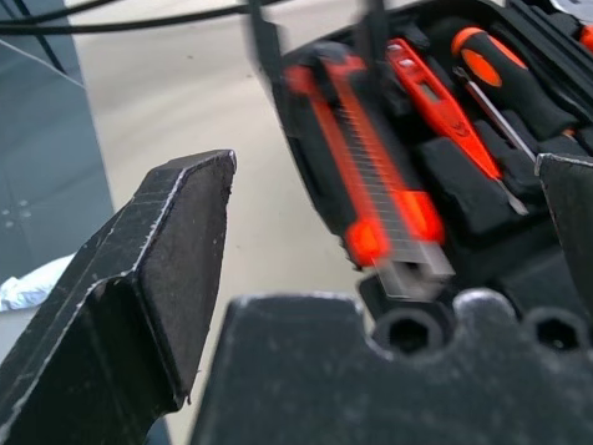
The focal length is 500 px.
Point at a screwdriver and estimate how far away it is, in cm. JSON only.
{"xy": [500, 72], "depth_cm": 25.0}
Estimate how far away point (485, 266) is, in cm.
20.5
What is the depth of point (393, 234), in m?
0.17
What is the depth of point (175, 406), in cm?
6.7
